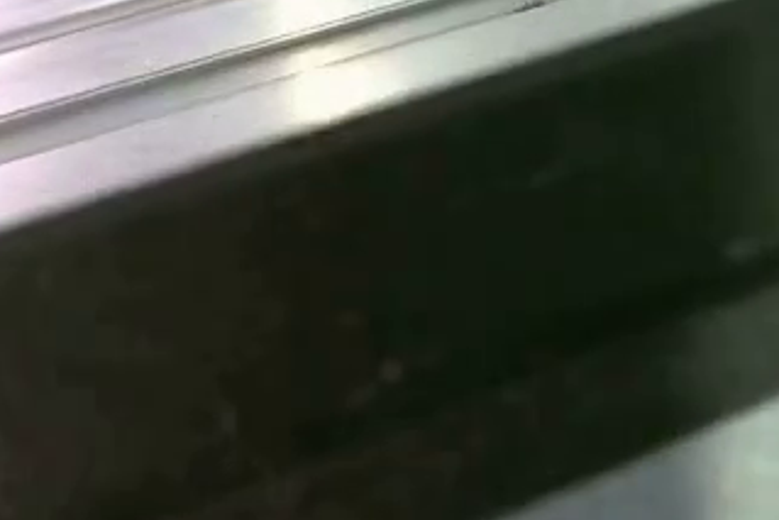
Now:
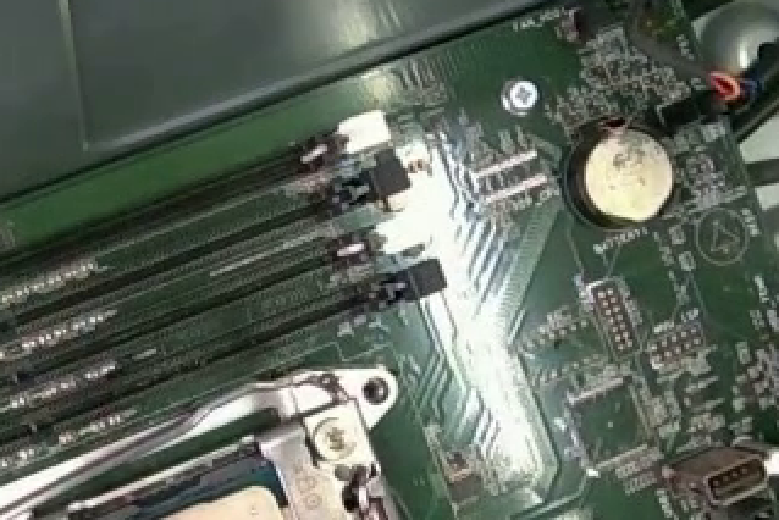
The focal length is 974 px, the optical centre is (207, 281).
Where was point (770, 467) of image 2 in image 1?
out of view
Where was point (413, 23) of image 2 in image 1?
hidden
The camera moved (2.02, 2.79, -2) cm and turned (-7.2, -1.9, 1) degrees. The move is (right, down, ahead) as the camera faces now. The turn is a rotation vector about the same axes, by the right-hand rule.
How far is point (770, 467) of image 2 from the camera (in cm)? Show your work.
In image 1: out of view, so can't triangulate
Depth ≈ 19.6 cm
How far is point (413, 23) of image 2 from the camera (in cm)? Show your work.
In image 1: hidden, so can't triangulate
Depth ≈ 18.3 cm
